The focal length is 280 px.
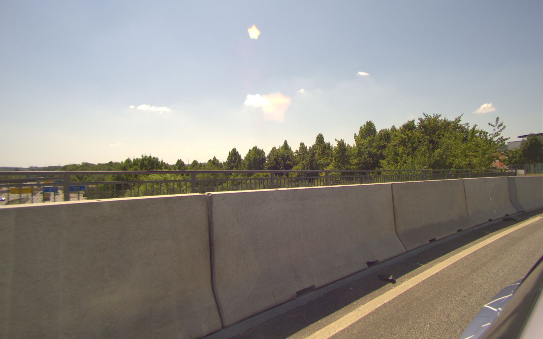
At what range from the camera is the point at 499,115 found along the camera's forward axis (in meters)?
20.3

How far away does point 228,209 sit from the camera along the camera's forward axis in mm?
59447

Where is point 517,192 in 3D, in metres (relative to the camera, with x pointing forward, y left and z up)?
(9.34, -8.32, -0.83)

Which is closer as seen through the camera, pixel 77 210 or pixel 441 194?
pixel 77 210

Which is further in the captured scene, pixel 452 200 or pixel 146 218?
pixel 146 218

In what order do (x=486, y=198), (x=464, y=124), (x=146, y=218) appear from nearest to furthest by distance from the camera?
(x=486, y=198), (x=146, y=218), (x=464, y=124)

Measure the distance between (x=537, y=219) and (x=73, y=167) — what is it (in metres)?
11.2

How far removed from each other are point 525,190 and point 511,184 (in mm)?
1415

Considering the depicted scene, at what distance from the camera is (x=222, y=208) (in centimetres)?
6168

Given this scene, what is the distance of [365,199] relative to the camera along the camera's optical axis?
4252 mm

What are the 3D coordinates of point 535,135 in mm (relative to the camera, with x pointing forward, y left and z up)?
(55281, -52693, 5809)

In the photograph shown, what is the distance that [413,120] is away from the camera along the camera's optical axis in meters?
29.7

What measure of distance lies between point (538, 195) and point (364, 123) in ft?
111

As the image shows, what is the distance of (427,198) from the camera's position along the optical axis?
5.64m

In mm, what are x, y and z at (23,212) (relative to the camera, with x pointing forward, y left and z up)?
(3971, 3459, -634)

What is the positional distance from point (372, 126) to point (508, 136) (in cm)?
2281

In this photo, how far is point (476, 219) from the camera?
688 centimetres

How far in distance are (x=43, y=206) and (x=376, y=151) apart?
125ft

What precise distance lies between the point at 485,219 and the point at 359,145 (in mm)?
33330

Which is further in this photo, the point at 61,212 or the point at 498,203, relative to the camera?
the point at 498,203

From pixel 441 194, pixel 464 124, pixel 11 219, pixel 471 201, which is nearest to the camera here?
pixel 11 219

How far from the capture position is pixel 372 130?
42384 mm

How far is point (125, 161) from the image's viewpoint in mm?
45454
